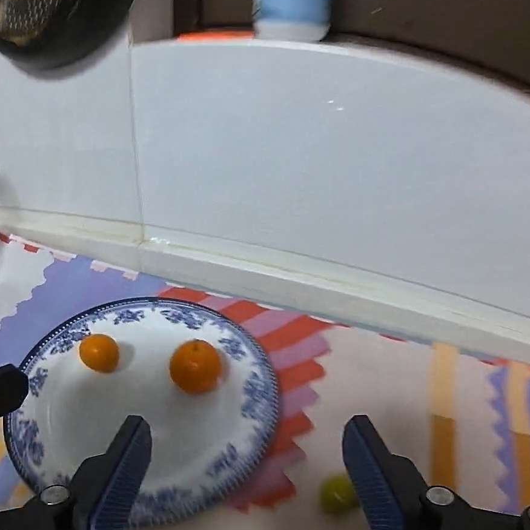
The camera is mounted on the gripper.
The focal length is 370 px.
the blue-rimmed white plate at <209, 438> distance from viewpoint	25.5 cm
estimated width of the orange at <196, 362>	4.0 cm
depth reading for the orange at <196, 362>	27.3 cm
